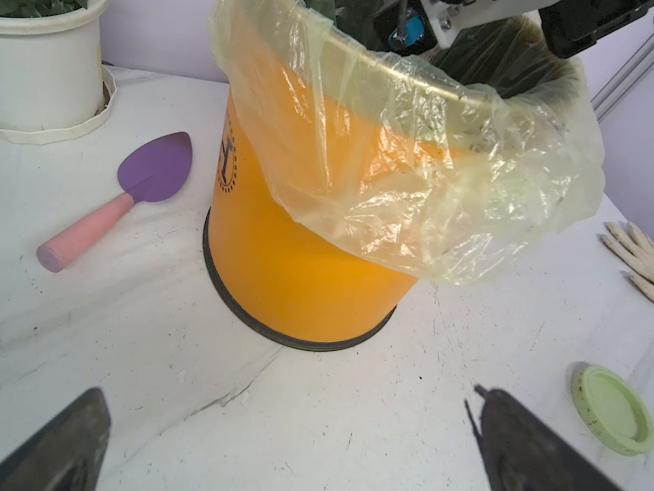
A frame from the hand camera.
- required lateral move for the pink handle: Left.
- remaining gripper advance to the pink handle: 23 cm.
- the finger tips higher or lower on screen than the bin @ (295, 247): Lower.
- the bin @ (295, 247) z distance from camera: 26 cm.
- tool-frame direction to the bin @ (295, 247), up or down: Down.
